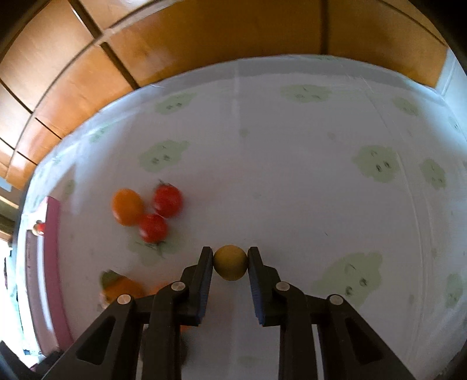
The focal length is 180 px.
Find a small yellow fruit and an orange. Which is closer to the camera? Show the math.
Small yellow fruit: at (230, 262), depth ≈ 10.8 cm
Orange: at (127, 207), depth ≈ 14.8 cm
Depths: 10.8 < 14.8
Closer to the camera: small yellow fruit
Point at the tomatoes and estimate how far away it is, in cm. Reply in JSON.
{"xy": [153, 229], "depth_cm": 14.2}
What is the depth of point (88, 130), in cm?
28.6
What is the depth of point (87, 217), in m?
0.19
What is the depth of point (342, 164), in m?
0.14
